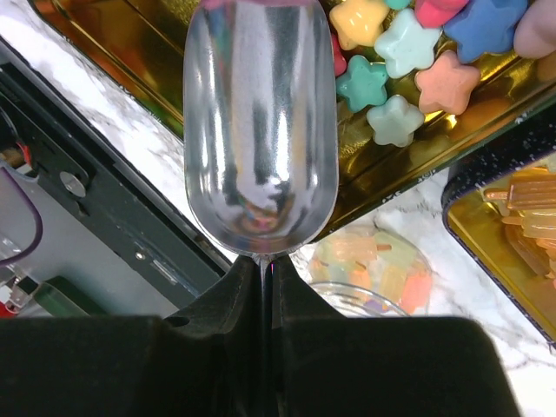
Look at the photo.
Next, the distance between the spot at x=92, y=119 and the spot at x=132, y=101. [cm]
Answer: Estimated: 5.7 cm.
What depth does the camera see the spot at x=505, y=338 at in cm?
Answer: About 22.4 cm.
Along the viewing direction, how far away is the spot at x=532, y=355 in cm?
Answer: Close to 22.4 cm.
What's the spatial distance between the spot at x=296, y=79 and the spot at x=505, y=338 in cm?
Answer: About 22.2 cm, straight-line.
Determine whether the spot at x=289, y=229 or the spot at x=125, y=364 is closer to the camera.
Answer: It looks like the spot at x=125, y=364 is nearer.
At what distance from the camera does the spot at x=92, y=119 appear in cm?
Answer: Approximately 26.9 cm.
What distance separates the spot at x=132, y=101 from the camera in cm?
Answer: 23.5 cm or so.
